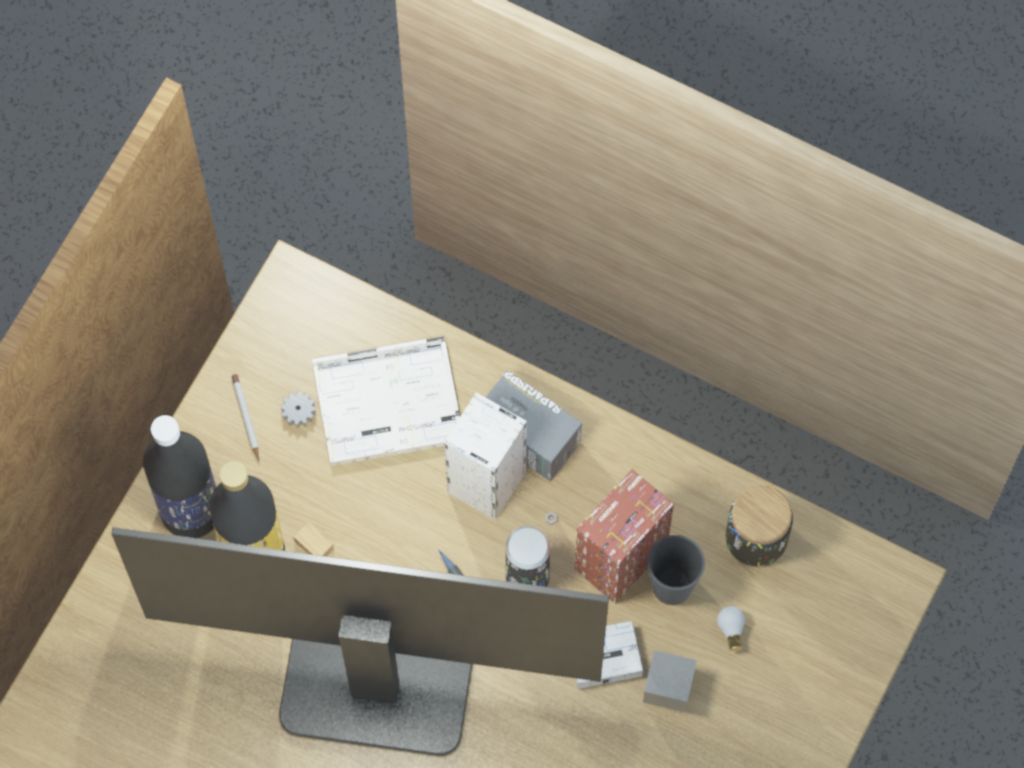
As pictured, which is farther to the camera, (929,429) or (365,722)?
(929,429)

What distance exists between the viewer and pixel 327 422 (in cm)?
389.0

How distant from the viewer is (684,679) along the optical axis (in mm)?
3726

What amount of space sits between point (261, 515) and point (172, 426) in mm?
156

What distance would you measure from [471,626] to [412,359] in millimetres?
528

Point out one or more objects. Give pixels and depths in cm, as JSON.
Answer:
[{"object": "can", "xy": [528, 557], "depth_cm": 369.3}, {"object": "box", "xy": [622, 535], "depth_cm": 366.5}]

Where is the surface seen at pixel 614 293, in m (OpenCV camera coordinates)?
(0.148, -0.131, 4.540)

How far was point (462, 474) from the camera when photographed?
3.756 meters

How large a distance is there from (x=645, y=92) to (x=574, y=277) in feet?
2.338

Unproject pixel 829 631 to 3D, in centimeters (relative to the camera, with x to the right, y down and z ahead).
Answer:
(38.3, 29.9, 380.0)

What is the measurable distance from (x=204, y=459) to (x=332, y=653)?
296 millimetres

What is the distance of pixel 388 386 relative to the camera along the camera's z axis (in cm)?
390.6

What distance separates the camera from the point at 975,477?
4473mm

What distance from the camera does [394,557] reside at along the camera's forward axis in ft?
12.577

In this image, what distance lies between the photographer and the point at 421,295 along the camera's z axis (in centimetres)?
472.0

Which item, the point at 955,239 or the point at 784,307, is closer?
the point at 955,239

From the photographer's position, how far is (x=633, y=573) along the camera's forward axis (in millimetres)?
3772

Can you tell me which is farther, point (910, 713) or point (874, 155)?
point (874, 155)
